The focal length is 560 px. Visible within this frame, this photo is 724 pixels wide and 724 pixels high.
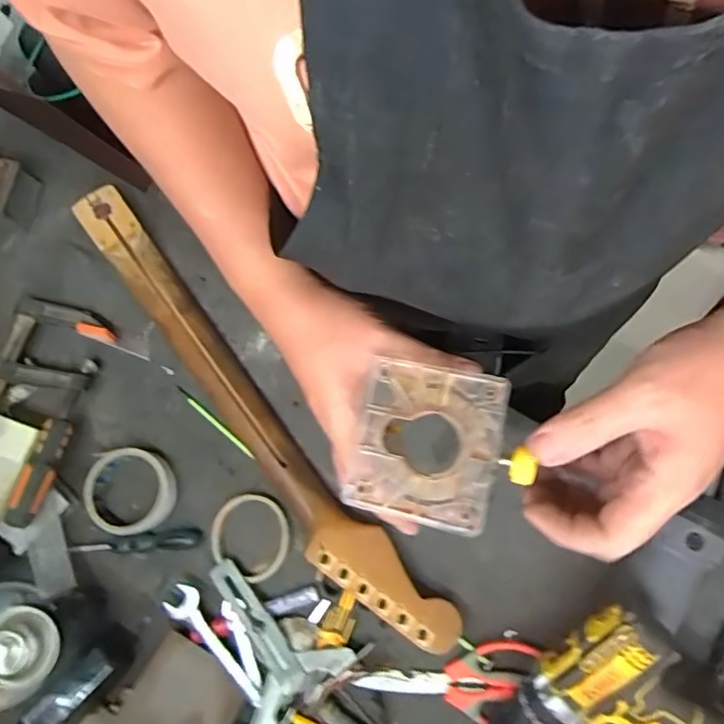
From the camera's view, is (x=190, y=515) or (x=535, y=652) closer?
(x=535, y=652)

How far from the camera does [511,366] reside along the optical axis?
0.474 metres

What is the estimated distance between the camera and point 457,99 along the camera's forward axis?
0.213 m

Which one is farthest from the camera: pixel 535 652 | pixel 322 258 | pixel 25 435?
pixel 25 435

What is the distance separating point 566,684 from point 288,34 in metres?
0.520

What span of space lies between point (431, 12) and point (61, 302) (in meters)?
0.635

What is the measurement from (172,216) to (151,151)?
1.145ft

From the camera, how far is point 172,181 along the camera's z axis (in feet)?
1.223

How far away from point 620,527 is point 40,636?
46.4 cm

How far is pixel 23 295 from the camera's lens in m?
0.679

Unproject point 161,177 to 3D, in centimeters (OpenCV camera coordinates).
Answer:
(-13.4, -12.3, 37.7)

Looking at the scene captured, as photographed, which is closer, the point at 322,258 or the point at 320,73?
the point at 320,73

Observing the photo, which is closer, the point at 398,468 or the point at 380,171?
the point at 380,171

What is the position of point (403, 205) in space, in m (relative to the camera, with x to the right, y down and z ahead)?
(0.020, -0.075, 0.267)

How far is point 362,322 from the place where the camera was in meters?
0.346

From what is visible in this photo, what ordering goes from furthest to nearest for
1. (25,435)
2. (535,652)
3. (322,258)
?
1. (25,435)
2. (535,652)
3. (322,258)

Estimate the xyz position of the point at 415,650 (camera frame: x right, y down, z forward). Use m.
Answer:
(0.054, 0.290, 0.568)

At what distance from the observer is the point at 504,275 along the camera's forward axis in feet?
1.014

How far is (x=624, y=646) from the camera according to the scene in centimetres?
45.8

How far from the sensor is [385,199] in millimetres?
262

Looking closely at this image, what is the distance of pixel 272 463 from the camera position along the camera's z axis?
0.605 m

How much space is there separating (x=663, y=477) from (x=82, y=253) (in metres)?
0.684
